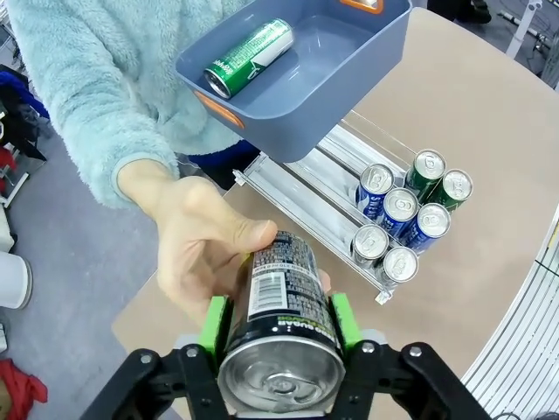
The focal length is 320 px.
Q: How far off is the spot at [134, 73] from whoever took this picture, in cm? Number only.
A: 43.2
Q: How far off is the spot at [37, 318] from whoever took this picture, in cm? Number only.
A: 158.0
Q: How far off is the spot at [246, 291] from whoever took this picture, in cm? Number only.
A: 13.8
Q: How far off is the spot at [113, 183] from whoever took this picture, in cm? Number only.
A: 28.8
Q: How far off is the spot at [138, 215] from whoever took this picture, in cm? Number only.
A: 168.6
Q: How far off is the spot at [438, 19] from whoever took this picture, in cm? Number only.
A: 70.1
